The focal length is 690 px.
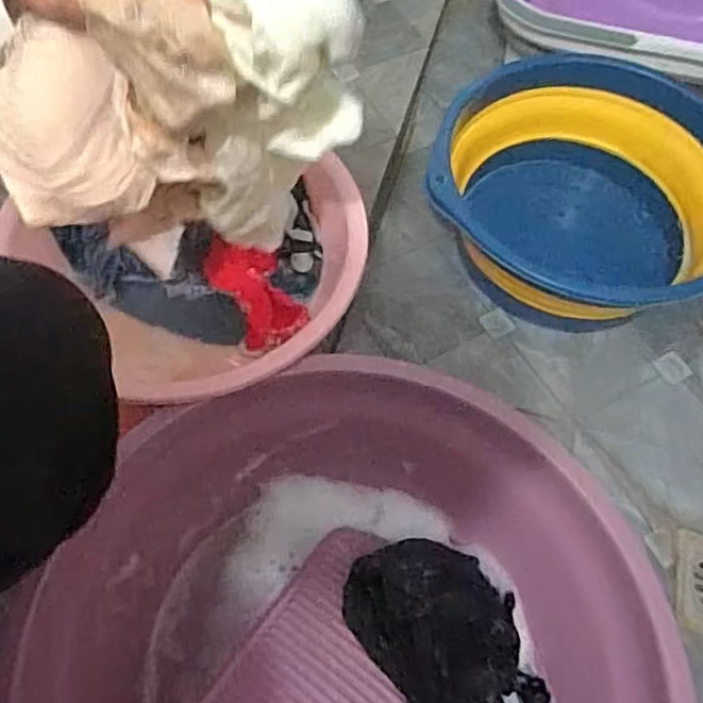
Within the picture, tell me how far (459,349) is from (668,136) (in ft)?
1.246

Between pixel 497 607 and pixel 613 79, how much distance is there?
2.106 feet

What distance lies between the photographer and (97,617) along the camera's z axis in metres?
0.593

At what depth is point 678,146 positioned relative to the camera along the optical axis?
868 mm

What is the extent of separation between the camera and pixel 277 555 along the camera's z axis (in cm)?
70.4

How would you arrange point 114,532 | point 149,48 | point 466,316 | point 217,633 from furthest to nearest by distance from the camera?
1. point 466,316
2. point 217,633
3. point 114,532
4. point 149,48

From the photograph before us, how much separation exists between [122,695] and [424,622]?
26.8 centimetres

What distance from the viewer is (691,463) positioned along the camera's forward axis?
0.806 meters

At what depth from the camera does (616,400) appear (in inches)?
32.88

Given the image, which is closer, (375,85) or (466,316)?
(466,316)

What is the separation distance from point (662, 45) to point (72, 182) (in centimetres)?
78.6

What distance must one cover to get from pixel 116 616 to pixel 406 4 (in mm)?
949

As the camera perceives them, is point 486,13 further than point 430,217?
Yes

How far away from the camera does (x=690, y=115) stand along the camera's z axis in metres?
0.854

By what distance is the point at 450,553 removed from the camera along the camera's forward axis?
682 mm

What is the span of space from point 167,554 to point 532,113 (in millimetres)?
685

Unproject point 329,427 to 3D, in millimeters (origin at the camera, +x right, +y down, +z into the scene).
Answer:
(-23, 70, 678)

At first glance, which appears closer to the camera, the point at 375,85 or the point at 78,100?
the point at 78,100

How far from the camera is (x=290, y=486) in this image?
720mm

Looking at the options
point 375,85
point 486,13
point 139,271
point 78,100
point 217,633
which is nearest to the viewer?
point 78,100

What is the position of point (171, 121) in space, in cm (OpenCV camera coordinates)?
(-9.8, -12.5, 36.2)

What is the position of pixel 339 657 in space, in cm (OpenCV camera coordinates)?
(-1.2, 25.5, 61.9)

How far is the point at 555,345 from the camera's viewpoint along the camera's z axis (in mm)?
855
